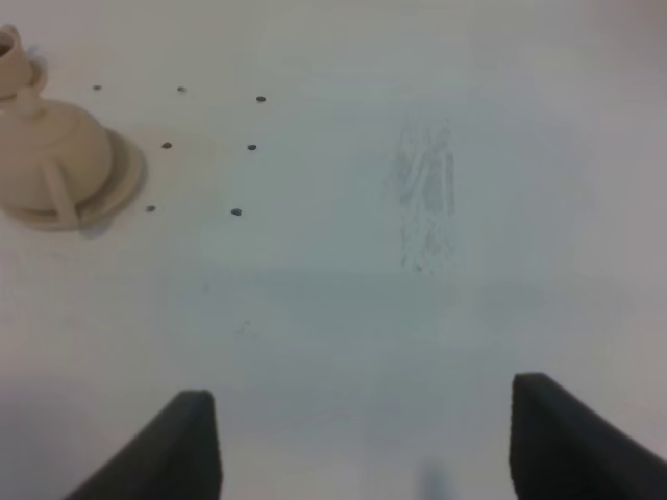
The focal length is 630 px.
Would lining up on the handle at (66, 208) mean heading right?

no

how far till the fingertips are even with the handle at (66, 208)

0.329 m

